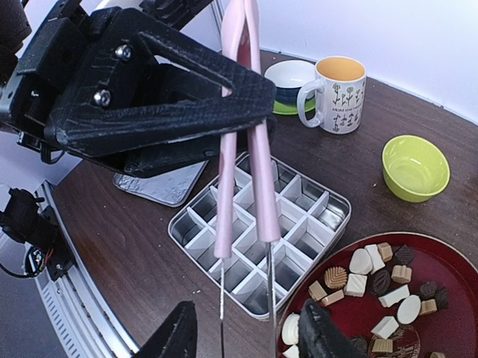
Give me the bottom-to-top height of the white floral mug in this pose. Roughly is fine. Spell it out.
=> one hundred nineteen millimetres
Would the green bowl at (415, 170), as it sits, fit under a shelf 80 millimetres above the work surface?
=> yep
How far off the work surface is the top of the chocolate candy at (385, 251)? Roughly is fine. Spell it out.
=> twenty-six millimetres
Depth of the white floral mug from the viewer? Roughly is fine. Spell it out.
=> three hundred fifty-three millimetres
